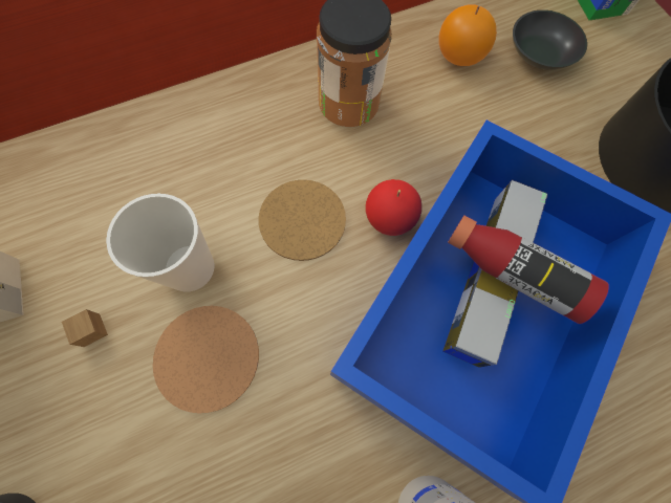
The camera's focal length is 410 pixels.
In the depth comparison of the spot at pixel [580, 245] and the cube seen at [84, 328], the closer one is the cube seen at [84, 328].
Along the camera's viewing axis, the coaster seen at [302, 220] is 458 mm out.
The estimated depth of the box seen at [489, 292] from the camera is 388 mm.
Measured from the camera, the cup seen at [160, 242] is 416 mm away.
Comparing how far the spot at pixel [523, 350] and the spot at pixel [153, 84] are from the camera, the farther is the spot at pixel [153, 84].
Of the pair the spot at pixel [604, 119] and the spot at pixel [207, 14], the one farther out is the spot at pixel [207, 14].
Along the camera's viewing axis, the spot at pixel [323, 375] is 407 mm out.
